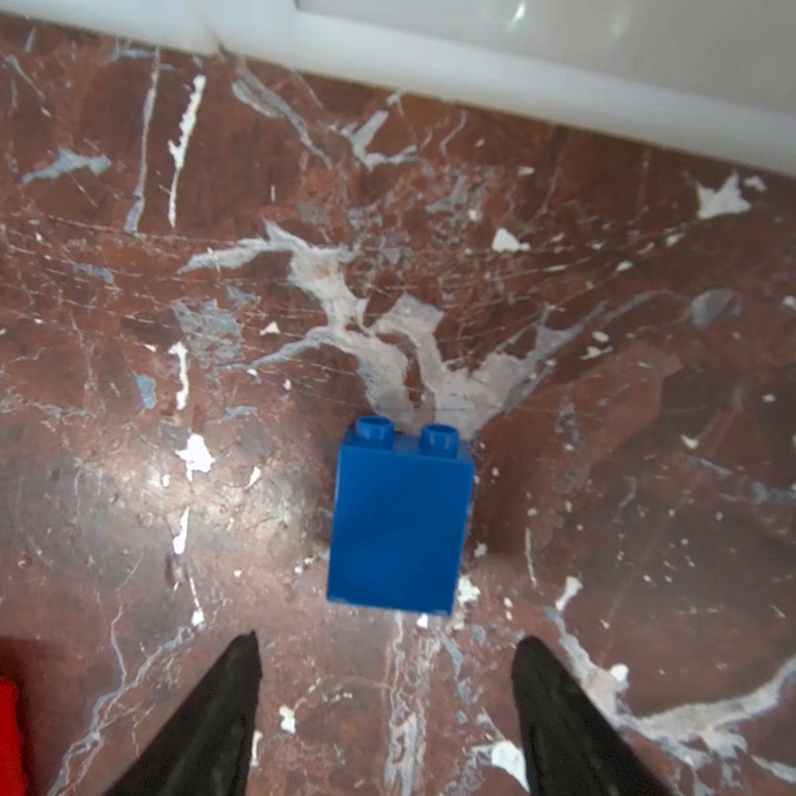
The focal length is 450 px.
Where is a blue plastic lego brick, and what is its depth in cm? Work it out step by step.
Position in the image: (398, 525)
Endpoints: (334, 506), (467, 523)
Span in the image = √((467 - 334)² + (523 - 506)²) = 134 px
Real span ≈ 3.2 cm
Distance = focal length · real span / span in the image = 450 · 3.2 / 134 = 10.7 cm
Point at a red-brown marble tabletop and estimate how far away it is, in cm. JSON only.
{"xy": [36, 343], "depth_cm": 11.6}
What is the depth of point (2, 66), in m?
0.10
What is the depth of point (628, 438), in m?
0.12
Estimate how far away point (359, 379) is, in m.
0.12
